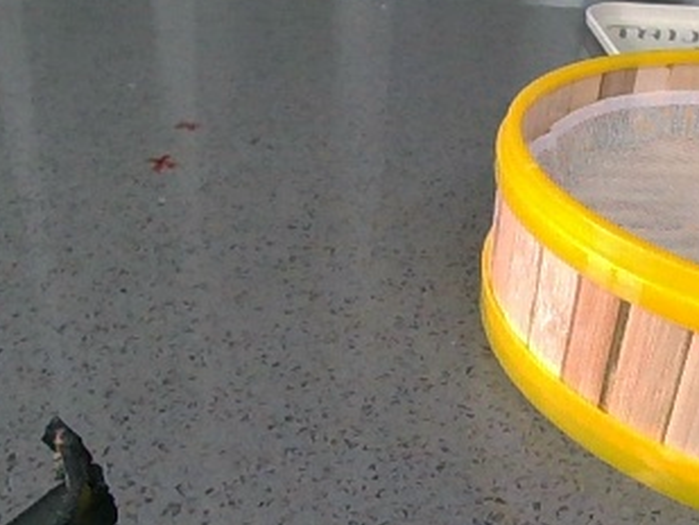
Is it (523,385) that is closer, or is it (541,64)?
(523,385)

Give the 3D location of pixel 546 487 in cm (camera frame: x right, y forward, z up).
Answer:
(5.4, 24.0, -6.1)

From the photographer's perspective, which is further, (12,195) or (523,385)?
(12,195)

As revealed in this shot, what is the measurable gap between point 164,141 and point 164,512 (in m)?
0.253

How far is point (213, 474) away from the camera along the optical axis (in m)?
0.244

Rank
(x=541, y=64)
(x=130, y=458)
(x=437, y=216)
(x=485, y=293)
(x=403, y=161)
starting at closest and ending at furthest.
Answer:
1. (x=130, y=458)
2. (x=485, y=293)
3. (x=437, y=216)
4. (x=403, y=161)
5. (x=541, y=64)

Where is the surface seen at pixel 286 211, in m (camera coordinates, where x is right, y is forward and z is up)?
(-0.026, 0.384, 0.021)

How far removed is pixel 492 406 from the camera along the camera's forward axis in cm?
27.2

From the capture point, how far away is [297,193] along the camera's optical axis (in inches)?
15.74

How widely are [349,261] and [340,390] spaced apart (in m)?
0.081

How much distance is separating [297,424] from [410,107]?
276mm

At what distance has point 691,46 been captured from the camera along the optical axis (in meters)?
0.644

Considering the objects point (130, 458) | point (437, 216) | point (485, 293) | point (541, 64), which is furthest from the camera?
point (541, 64)

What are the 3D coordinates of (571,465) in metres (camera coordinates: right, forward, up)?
(0.063, 0.249, -0.057)

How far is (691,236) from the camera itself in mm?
310

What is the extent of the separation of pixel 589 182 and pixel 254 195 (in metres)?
0.143

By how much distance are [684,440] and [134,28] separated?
506mm

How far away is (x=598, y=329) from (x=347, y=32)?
442 mm

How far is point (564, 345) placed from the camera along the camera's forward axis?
252 millimetres

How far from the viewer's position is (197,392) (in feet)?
0.902

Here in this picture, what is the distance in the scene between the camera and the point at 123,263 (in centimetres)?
34.2

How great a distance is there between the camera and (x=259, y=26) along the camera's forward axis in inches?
25.25
